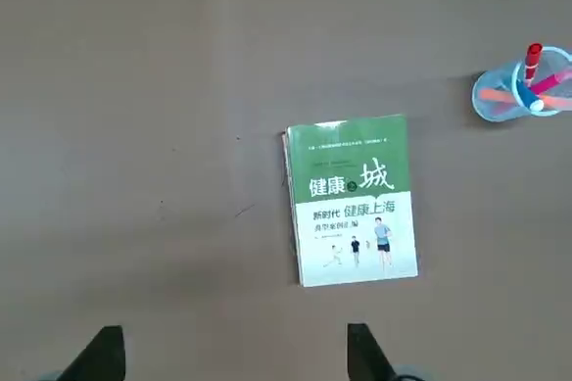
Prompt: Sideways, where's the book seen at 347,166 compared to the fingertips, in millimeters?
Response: 135 mm right

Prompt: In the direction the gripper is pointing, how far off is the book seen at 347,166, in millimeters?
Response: ~408 mm

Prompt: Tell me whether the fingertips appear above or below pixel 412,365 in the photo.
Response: above

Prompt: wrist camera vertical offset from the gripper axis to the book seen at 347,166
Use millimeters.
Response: 47 mm up

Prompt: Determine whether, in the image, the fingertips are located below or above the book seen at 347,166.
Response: below

